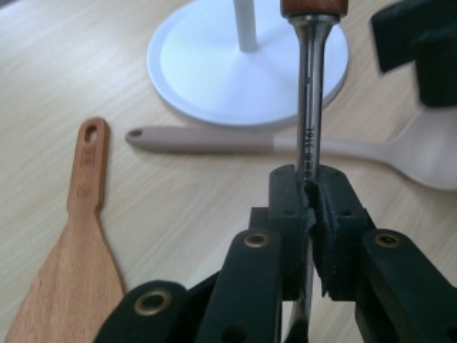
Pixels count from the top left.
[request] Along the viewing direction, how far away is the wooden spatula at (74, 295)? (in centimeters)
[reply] The camera is 20.8 cm from the wooden spatula at (74, 295).
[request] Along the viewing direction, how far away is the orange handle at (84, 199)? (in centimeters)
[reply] The camera is 24.1 cm from the orange handle at (84, 199).
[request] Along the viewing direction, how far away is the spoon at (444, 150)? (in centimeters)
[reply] The camera is 27.3 cm from the spoon at (444, 150).
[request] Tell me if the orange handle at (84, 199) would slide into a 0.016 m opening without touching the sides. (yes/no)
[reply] No.
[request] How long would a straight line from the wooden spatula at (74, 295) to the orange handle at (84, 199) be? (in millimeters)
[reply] Just about 71 mm.
